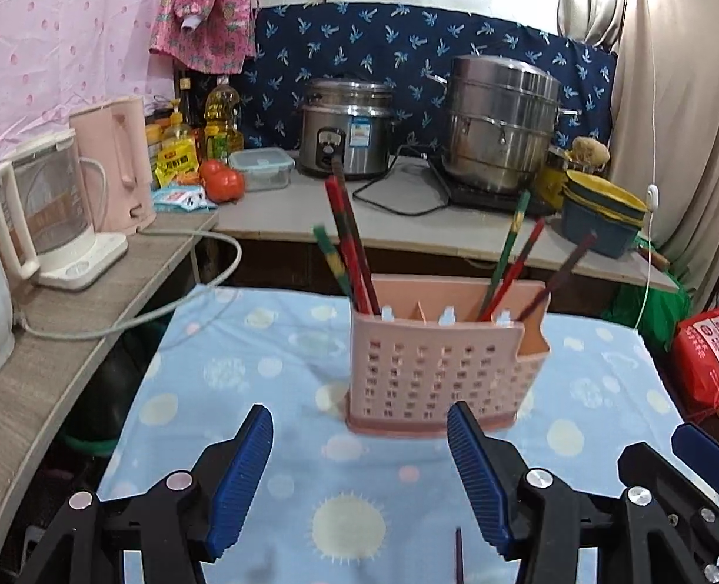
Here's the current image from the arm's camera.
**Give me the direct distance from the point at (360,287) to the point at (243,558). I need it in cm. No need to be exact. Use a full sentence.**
From the point at (360,287) to the point at (243,558) it is 24cm.

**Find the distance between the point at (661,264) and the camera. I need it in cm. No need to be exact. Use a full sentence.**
The distance between the lens and the point at (661,264) is 69cm.

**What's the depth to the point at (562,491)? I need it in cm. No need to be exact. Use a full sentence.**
Relative to the camera, the point at (562,491) sits at a depth of 6cm.

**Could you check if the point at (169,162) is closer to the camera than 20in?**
No.

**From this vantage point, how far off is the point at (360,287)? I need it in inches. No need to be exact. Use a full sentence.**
The distance from the camera to the point at (360,287) is 10in.

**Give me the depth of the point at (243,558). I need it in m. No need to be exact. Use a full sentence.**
In camera coordinates, the point at (243,558) has a depth of 0.22m.

